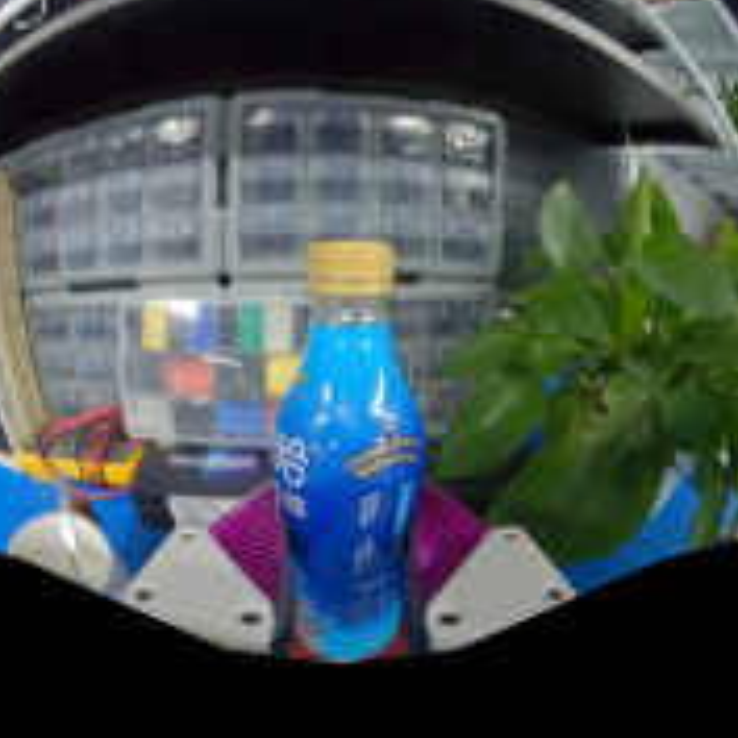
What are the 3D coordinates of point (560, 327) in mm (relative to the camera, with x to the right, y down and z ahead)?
(101, -19, 172)

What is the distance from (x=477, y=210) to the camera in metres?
0.330

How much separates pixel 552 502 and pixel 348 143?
326 mm

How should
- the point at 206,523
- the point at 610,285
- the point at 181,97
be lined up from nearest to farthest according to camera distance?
the point at 610,285 → the point at 206,523 → the point at 181,97

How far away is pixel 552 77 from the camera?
0.280m

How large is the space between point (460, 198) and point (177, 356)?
1.011ft

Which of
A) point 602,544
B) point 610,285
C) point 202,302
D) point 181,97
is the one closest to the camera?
point 602,544

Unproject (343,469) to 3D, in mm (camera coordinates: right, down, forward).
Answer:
(-6, 27, 95)

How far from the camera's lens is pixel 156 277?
12.01 inches

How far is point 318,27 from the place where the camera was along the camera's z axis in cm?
21.9

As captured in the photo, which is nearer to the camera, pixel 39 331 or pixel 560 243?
pixel 560 243

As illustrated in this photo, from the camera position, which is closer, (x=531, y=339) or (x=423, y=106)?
(x=531, y=339)

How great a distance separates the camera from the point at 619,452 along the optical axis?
15.4cm

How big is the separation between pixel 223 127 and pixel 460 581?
0.365 m

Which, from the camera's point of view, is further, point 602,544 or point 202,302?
point 202,302

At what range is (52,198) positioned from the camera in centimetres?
24.6

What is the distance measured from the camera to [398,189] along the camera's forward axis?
315 mm

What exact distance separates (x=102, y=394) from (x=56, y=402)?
0.086 metres

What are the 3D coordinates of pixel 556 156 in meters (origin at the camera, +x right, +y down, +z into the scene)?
(0.307, -0.324, 0.446)

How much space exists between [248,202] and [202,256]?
0.220 feet

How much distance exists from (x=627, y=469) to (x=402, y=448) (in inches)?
5.53

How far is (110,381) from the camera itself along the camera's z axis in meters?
0.341

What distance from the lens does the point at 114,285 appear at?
0.301m
